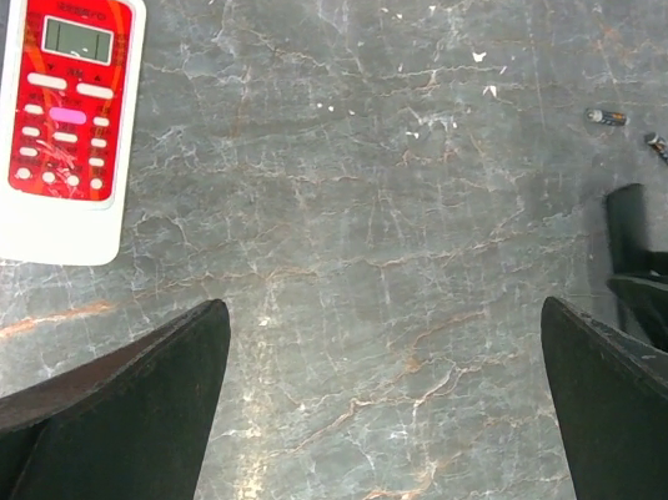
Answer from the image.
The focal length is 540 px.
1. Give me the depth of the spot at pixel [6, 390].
0.272 meters
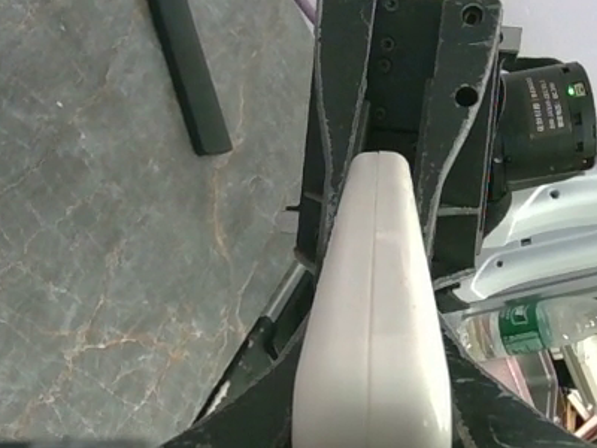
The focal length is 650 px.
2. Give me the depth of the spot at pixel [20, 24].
0.425 meters
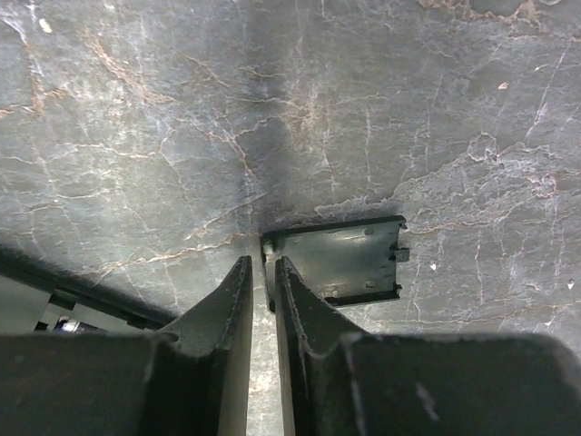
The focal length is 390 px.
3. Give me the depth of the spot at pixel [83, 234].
0.143 meters
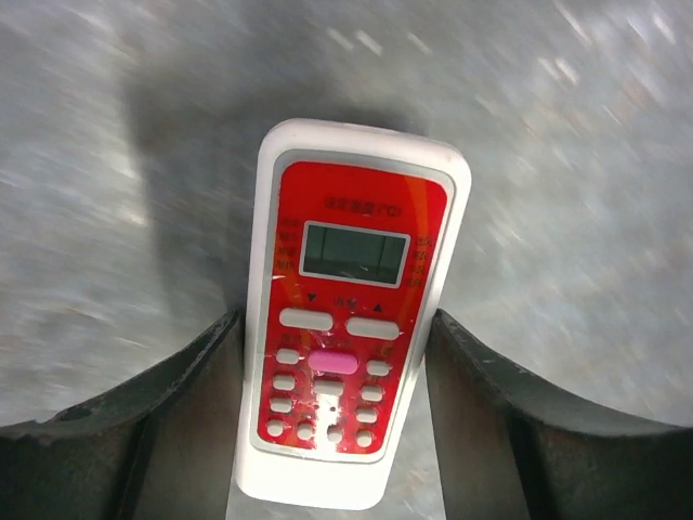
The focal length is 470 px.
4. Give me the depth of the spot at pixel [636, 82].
0.144 meters
